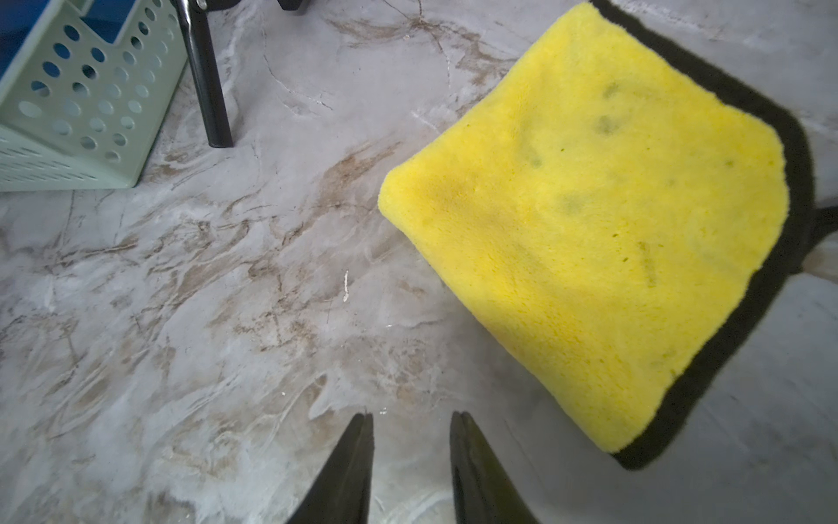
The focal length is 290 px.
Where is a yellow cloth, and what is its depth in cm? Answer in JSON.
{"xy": [592, 208], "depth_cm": 13.8}
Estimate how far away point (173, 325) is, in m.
0.19
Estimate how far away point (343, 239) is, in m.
0.18
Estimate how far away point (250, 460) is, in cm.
15.6
